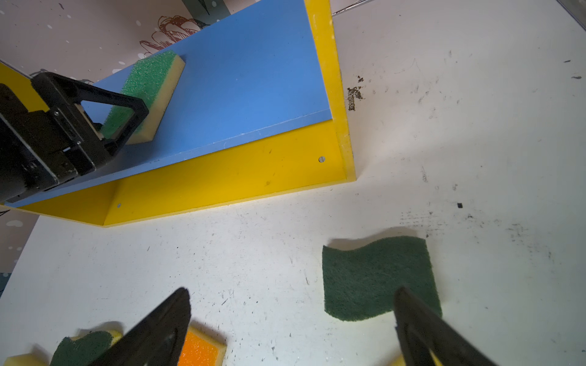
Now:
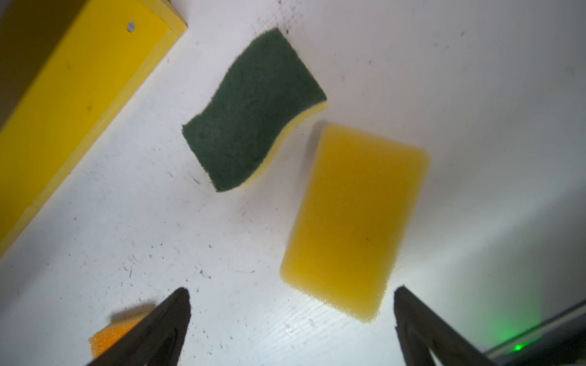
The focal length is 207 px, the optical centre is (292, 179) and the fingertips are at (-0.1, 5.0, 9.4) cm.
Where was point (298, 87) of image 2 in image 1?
[423, 293]
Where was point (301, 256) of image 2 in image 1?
out of view
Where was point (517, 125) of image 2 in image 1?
out of view
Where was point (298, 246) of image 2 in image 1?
out of view
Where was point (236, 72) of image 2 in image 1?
[381, 246]
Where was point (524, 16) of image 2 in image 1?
out of view
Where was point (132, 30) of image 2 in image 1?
[320, 161]
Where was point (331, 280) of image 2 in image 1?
out of view
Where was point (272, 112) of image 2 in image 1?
[394, 292]
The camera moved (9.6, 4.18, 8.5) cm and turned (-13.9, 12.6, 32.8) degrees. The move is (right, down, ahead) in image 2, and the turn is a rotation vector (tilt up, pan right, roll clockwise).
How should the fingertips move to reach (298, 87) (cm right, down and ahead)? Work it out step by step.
Match in image 1: (423, 293)
Lens distortion: small
With the camera's turn undone = (423, 293) rotated by (13.9, -12.6, -32.8) degrees = (383, 167)
Disparity in x = 383 - 298 = 85 px
Pixels from centre = 383 - 292 = 91 px
Depth = (focal length × move right - pixels from centre × move ahead) / disparity = (207 × 9.6 - 91 × 8.5) / 85 = (1987.2 - 773.5) / 85 = 1213.7 / 85 = 14.3 cm
Right of the camera ≈ 0.5 cm
Down from the camera ≈ -6.0 cm
From the fingertips = (right, down, depth) - fingertips = (0.5, -6.0, 14.3) - (-0.1, 5.0, 9.4) = (0.6, -11.0, 4.9) cm
Between the fingers? no
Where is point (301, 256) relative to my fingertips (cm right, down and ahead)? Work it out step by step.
Match in image 1: out of view, so can't triangulate
Depth by eye ≈ 14.5 cm
Right of the camera ≈ 0.6 cm
Down from the camera ≈ 5.1 cm
From the fingertips = (right, down, depth) - fingertips = (0.6, 5.1, 14.5) - (-0.1, 5.0, 9.4) = (0.7, 0.1, 5.1) cm
Between the fingers? no
